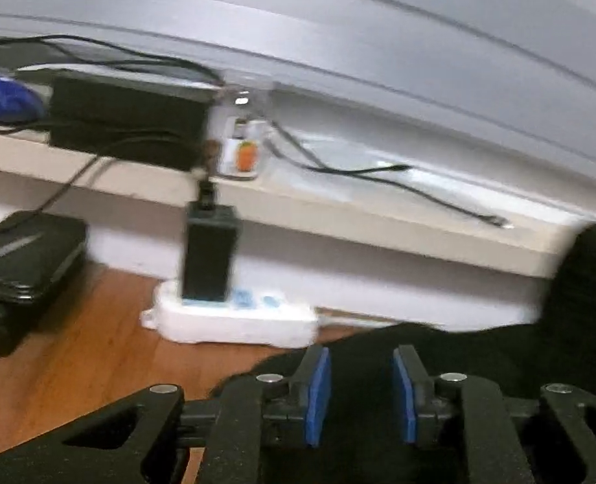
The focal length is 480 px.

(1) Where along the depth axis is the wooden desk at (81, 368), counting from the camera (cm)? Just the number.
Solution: 30.3
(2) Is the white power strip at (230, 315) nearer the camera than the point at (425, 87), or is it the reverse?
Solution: white power strip at (230, 315)
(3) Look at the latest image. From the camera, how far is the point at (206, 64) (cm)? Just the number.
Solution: 43.3
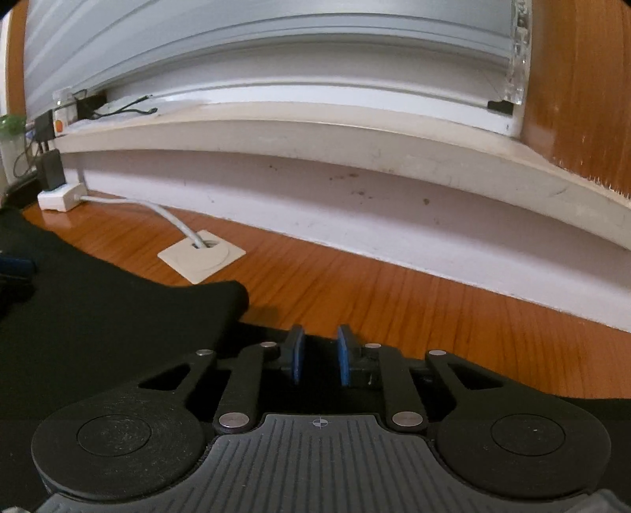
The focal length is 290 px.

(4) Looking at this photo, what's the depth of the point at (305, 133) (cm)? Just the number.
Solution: 16.7
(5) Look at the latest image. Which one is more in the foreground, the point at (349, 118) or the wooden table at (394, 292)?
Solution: point at (349, 118)
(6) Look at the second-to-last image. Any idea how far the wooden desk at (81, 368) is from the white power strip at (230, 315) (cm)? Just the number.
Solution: 12.1
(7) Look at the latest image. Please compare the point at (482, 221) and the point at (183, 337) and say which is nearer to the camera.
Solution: point at (183, 337)
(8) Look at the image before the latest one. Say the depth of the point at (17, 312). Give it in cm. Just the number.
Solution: 28.5
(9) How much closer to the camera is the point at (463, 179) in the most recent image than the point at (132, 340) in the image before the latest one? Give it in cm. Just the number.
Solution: 20.8
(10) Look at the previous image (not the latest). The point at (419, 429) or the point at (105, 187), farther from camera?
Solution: point at (105, 187)
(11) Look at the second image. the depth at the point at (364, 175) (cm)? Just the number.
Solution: 20.8
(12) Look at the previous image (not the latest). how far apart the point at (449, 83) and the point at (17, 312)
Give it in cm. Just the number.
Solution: 43.7
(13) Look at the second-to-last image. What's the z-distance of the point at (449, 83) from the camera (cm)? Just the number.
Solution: 46.0
